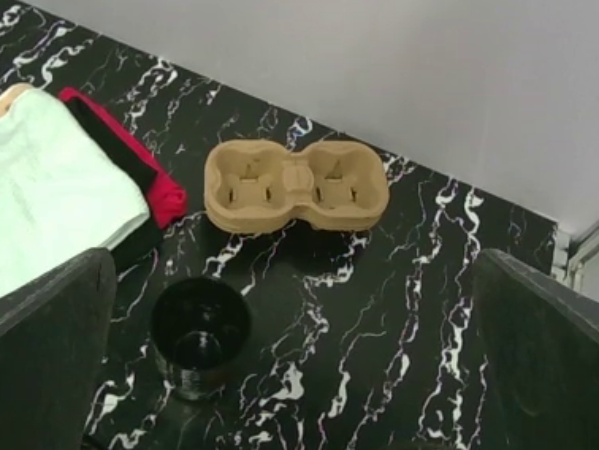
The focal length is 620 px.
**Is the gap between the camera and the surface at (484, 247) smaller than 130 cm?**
Yes

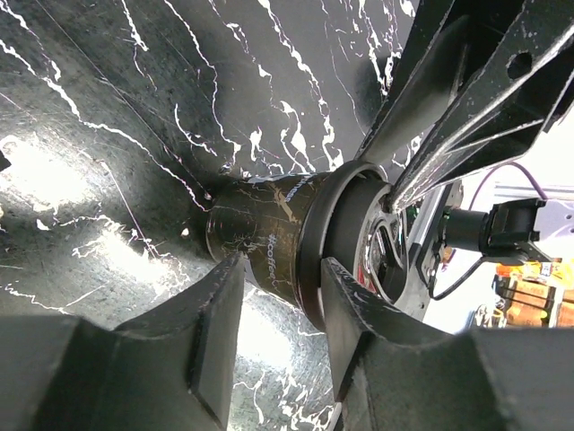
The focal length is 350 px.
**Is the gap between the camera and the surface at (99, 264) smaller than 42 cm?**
Yes

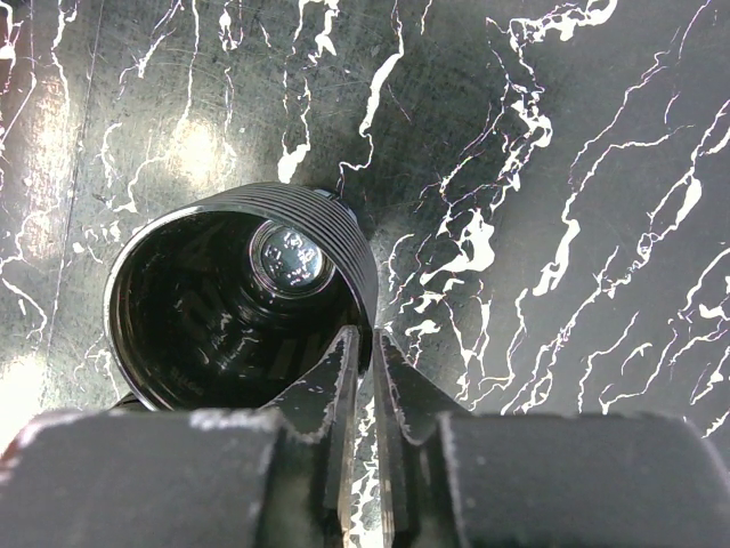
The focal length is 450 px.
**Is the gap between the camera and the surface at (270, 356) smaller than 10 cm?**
No

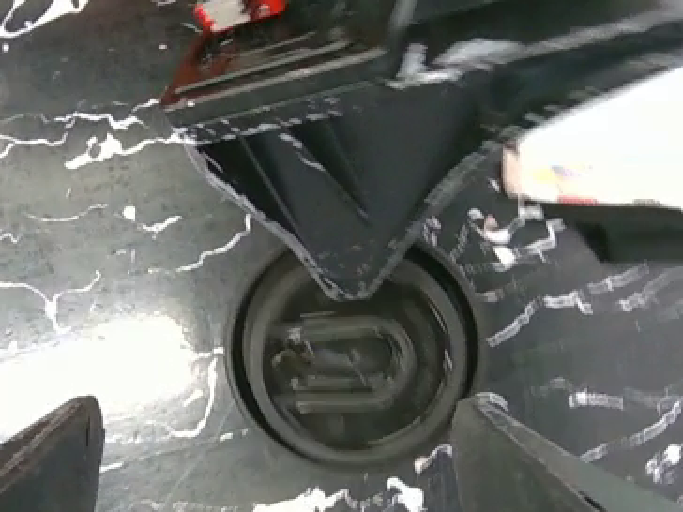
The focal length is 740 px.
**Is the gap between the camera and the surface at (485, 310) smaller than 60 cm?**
Yes

